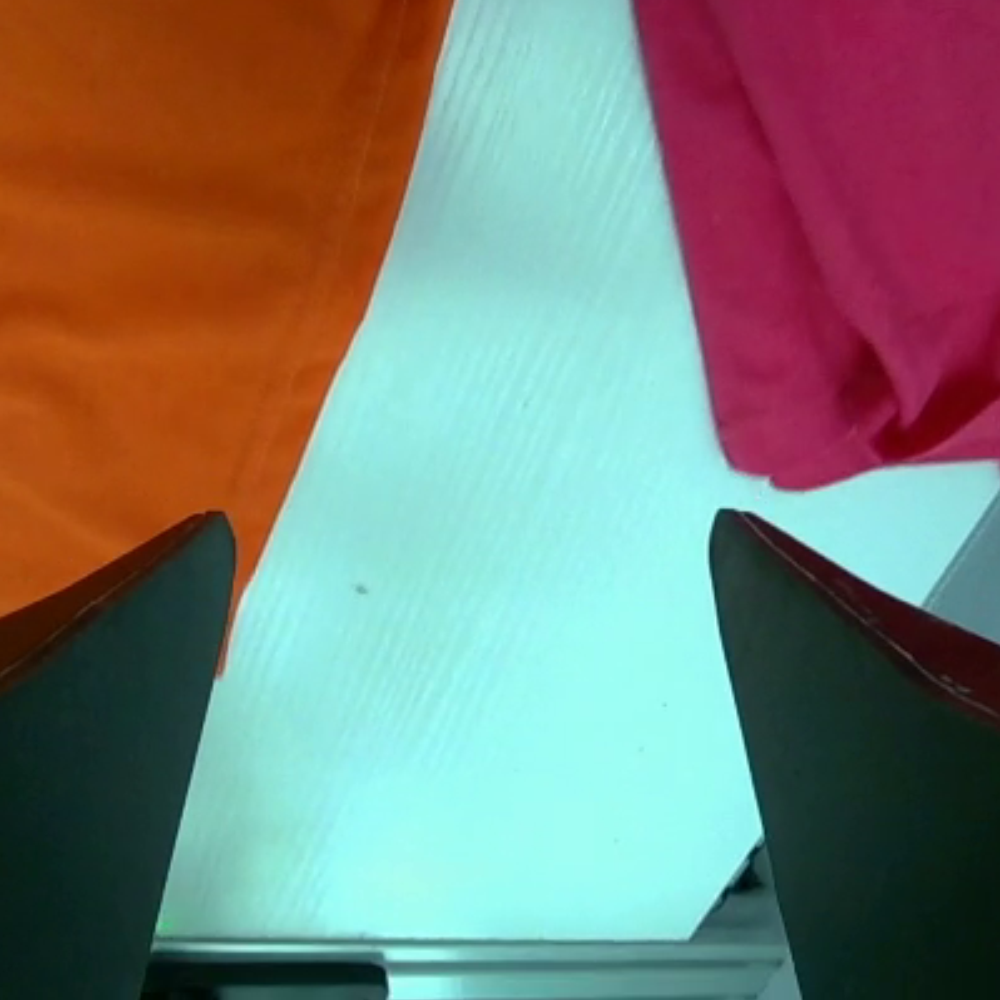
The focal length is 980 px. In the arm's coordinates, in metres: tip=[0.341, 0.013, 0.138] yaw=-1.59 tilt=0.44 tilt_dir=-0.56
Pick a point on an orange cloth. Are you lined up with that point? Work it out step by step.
Orange cloth: at (53, 86)
Going straight down, the gripper lands at: (362, 257)
Error right in the picture ≈ -0.068 m
Error up in the picture ≈ 0.046 m
Picture right, in the arm's axes = (cos(yaw), sin(yaw)) = (cos(-1.59), sin(-1.59)) = (-0.019, -1.000)
Picture up, in the arm's axes = (-sin(yaw), cos(yaw)) = (1.000, -0.019)
Move = error right × picture right + error up × picture up = -0.068 × (-0.019, -1.000) + 0.046 × (1.000, -0.019) = (0.047, 0.067) m
Goal = tip + move = (0.341, 0.013) + (0.047, 0.067) = (0.388, 0.080) m
Length of the move = √(0.047² + 0.067²) = 0.082 m
Lined up (within 0.02 m)? 0.082 ≥ 0.02, so no
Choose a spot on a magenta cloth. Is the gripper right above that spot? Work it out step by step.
Magenta cloth: at (956, 38)
Going straight down, the gripper lands at: (362, 257)
Error right in the picture ≈ 0.148 m
Error up in the picture ≈ 0.052 m
Picture right, in the arm's axes = (cos(yaw), sin(yaw)) = (cos(-1.59), sin(-1.59)) = (-0.019, -1.000)
Picture up, in the arm's axes = (-sin(yaw), cos(yaw)) = (1.000, -0.019)
Move = error right × picture right + error up × picture up = 0.148 × (-0.019, -1.000) + 0.052 × (1.000, -0.019) = (0.049, -0.149) m
Goal = tip + move = (0.341, 0.013) + (0.049, -0.149) = (0.390, -0.136) m
Length of the move = √(0.049² + (-0.149)²) = 0.157 m
Lined up (within 0.02 m)? 0.157 ≥ 0.02, so no
